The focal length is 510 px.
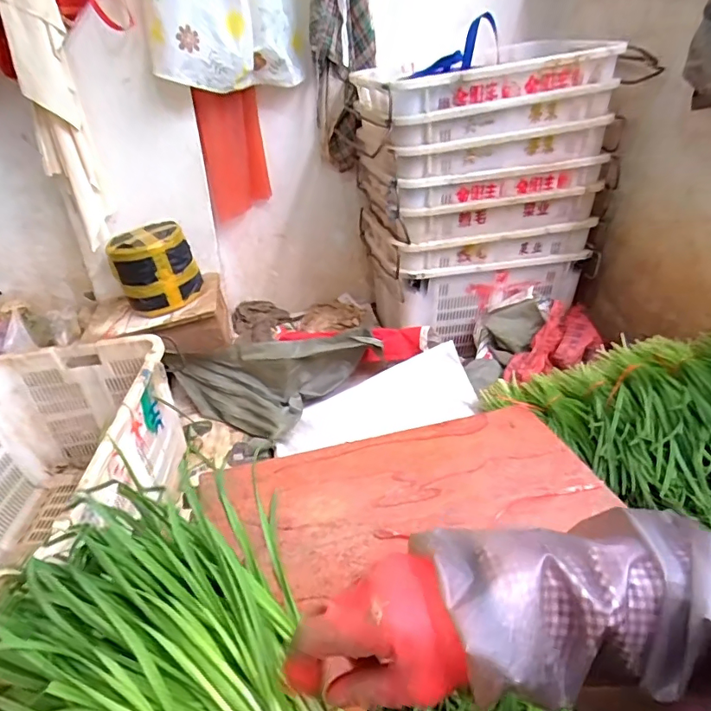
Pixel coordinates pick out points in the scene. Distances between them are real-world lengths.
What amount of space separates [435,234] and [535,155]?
0.35 metres

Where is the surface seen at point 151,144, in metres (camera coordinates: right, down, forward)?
(-0.620, -0.644, 1.539)

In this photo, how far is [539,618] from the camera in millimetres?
285

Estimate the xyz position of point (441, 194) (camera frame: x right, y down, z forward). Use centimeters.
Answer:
(24.1, -45.2, 141.5)

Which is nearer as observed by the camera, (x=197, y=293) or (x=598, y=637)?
(x=598, y=637)

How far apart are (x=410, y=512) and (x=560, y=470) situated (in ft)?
0.85

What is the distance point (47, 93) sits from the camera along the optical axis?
1351 millimetres

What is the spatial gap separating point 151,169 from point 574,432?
4.654 ft

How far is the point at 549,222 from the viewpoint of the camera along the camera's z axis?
1545 millimetres

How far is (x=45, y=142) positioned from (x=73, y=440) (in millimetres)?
841

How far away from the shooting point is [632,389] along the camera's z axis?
114.9 cm

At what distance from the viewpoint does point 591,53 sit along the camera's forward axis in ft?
4.32

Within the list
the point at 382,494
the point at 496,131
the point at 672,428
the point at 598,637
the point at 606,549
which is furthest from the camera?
the point at 496,131

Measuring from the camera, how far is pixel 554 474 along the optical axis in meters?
0.80

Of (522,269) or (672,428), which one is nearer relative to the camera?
(672,428)

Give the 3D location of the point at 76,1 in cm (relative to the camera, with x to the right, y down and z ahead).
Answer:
(-73.8, -93.7, 133.7)

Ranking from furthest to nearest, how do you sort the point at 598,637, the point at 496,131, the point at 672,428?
the point at 496,131
the point at 672,428
the point at 598,637

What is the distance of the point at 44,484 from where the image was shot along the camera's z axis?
1360 mm

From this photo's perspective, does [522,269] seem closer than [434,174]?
No

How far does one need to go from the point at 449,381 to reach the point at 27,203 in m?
1.56

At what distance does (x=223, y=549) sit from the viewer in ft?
1.41

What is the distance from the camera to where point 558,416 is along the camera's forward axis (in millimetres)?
1212

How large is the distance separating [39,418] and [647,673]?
1.48 m
